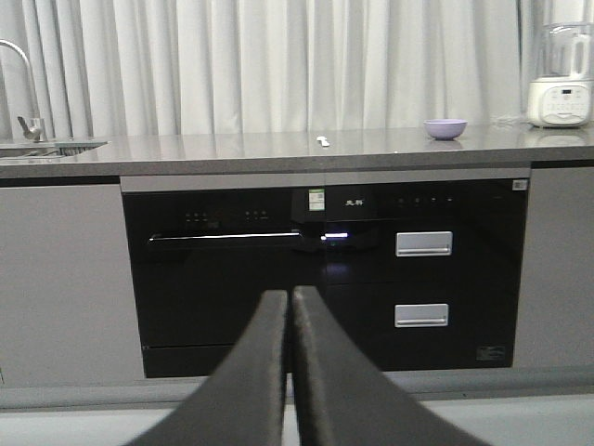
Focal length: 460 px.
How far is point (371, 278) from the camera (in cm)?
139.7
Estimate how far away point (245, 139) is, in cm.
167.4
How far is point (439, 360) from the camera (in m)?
1.476
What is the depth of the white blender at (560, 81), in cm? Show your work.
Real size ~ 37.0 cm
Opposite edges: (560, 23), (560, 126)
Size in pixels = 126 - 23 = 103 px
Depth = focal length * real size / size in pixels = 460 * 37.0 / 103 = 165.2 cm
